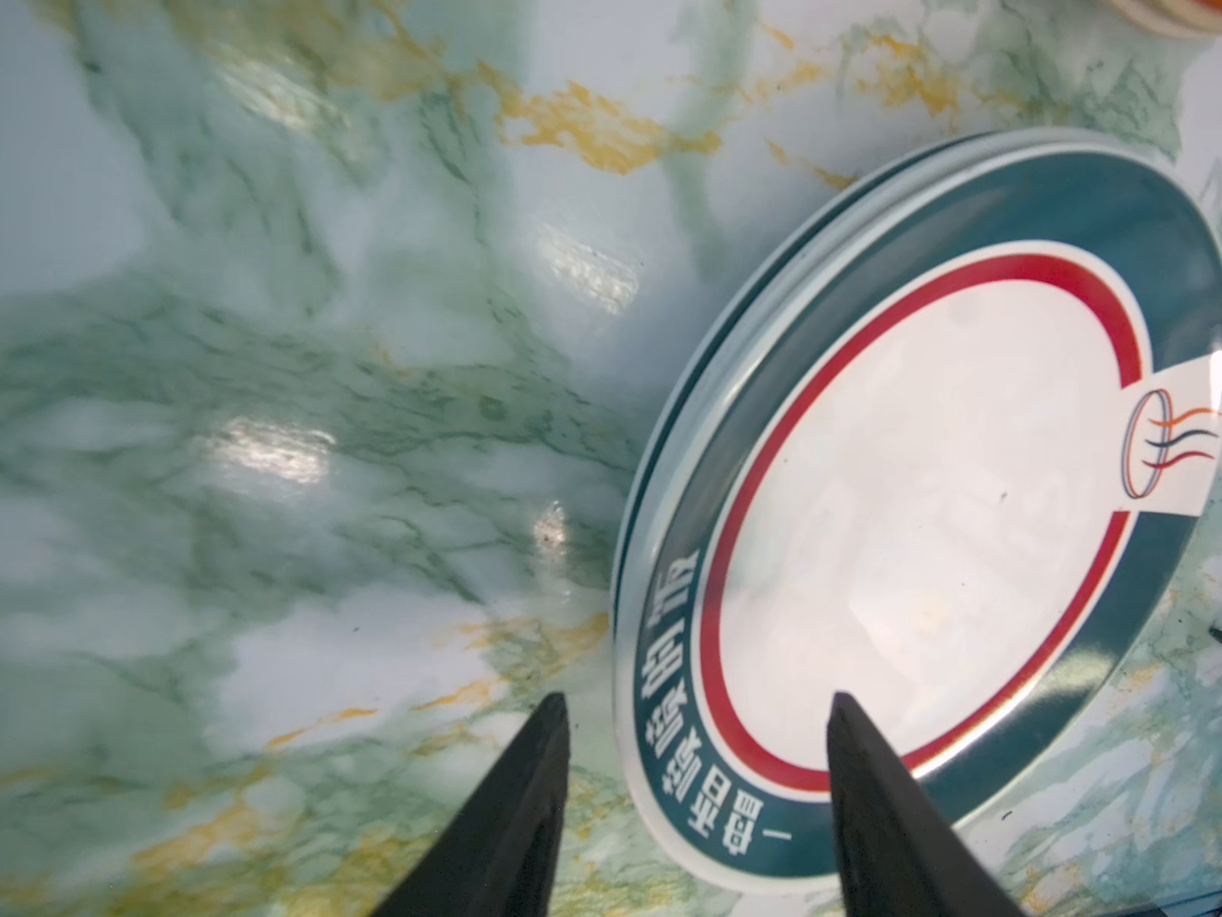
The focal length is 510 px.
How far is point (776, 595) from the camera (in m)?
0.126
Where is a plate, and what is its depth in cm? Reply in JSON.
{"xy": [920, 494], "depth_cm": 13.4}
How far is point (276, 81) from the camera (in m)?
0.071
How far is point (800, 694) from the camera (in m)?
0.140
